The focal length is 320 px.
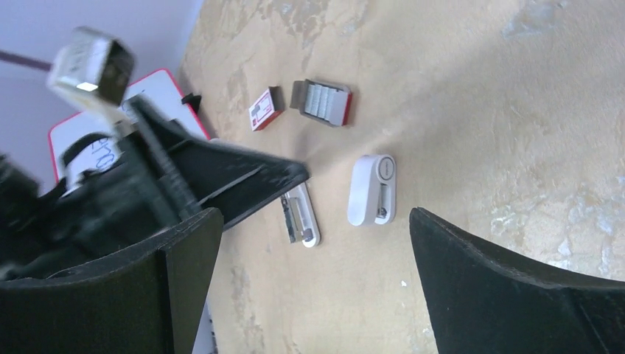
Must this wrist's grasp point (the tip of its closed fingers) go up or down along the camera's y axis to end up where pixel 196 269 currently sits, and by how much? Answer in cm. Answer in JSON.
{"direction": "down", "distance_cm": 1.8}

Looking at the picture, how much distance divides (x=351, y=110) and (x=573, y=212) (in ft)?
0.68

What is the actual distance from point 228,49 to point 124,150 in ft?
1.35

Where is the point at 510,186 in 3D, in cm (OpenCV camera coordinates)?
(13.1, 0.3, 21.8)

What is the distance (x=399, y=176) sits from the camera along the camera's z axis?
11.43 inches

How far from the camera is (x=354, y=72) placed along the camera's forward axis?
32.3 cm

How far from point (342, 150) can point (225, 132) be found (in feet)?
1.01

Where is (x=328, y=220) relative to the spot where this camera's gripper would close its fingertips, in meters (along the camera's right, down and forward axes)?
(0.013, 0.029, 0.221)

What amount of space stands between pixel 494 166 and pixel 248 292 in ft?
1.48

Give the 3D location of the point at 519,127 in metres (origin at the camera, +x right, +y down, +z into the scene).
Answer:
(0.134, -0.037, 0.211)

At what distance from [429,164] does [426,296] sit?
158 mm

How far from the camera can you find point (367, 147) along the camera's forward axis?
0.32 meters

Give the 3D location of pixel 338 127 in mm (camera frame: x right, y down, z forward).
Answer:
(22, -59, 347)

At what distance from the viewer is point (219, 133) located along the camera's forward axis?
1.974ft

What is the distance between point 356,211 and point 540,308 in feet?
0.71

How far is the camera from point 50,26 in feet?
2.17

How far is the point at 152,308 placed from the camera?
0.291 feet

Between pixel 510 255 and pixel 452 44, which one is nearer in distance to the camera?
pixel 510 255

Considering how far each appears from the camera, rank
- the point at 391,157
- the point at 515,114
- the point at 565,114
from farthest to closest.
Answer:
the point at 391,157, the point at 515,114, the point at 565,114

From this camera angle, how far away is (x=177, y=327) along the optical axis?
104 mm

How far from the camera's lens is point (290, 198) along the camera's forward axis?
1.272 ft

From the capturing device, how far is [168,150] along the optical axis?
0.20 m

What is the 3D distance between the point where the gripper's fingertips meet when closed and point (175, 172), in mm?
99

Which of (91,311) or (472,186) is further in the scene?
(472,186)

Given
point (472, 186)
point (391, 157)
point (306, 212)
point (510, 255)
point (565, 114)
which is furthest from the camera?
point (306, 212)

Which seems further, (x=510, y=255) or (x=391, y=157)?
(x=391, y=157)

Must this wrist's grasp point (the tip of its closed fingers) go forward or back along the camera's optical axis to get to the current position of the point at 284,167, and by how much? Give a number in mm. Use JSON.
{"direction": "forward", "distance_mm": 72}
